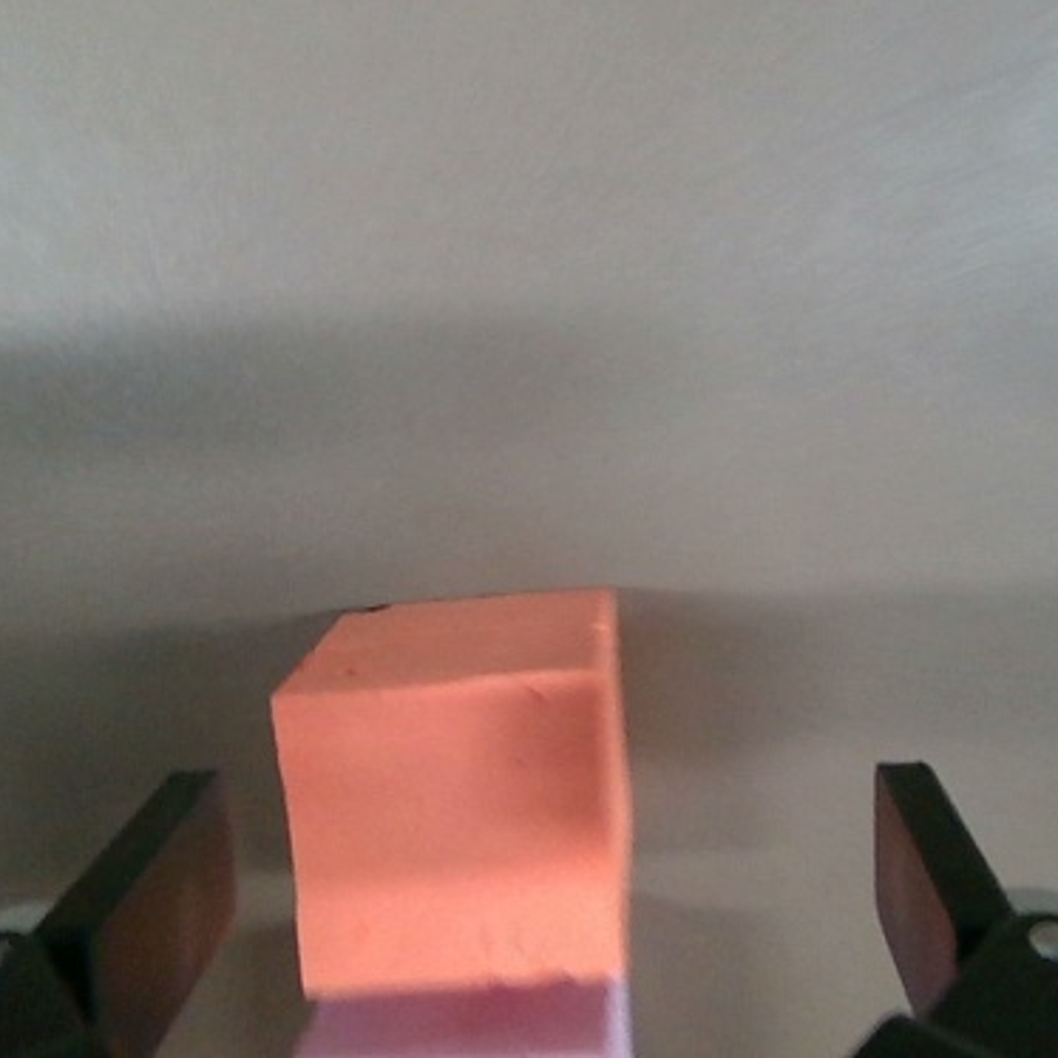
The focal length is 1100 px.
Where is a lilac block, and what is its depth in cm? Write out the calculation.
Pixel: (568, 1016)
Opposite edges: (313, 1019), (628, 1019)
Apparent size = 628 − 313 = 315 px
Physical size ≈ 6.3 cm
Depth = focal length × physical size / apparent size = 1100 × 6.3 / 315 = 22.0 cm
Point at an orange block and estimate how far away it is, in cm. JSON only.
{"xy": [446, 730], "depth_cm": 19.8}
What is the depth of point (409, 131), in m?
0.25
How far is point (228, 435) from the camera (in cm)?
25.4
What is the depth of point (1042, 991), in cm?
9.8
